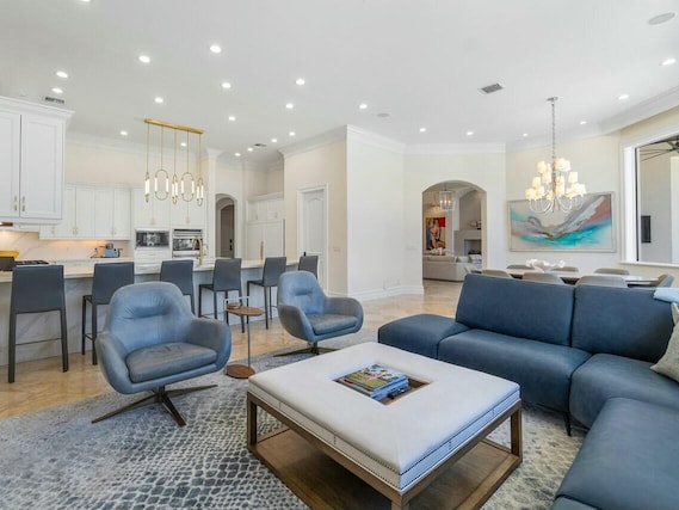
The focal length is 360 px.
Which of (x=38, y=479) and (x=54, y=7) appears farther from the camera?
(x=54, y=7)

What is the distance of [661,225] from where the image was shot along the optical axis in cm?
641

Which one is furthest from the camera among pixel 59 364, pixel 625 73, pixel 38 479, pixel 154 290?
pixel 625 73

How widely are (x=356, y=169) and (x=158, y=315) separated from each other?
4918 mm

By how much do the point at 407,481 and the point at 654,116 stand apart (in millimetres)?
7363

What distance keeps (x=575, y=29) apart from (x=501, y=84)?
1.26 metres

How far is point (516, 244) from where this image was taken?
7.87 metres

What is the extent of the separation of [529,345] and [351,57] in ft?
11.7

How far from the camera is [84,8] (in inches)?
127

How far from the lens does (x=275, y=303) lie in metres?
5.55

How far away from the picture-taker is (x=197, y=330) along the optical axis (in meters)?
2.73

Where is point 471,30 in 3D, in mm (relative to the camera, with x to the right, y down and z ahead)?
(1342, -2283, 3758)

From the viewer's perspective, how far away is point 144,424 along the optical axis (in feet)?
7.56

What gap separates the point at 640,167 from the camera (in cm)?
669

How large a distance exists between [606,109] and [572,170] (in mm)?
1326

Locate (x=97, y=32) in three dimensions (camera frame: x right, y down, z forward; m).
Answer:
(-2.46, -2.25, 3.58)

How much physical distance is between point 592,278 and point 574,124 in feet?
13.7

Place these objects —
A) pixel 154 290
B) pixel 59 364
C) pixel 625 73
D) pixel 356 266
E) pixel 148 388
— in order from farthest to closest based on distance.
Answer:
pixel 356 266 > pixel 625 73 > pixel 59 364 > pixel 154 290 > pixel 148 388

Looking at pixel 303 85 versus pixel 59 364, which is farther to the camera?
pixel 303 85

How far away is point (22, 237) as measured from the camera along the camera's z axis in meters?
6.29

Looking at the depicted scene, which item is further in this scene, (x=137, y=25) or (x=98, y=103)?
(x=98, y=103)

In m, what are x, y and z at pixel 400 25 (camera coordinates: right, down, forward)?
(0.60, -2.27, 3.63)

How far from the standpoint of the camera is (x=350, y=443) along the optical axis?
1.46m
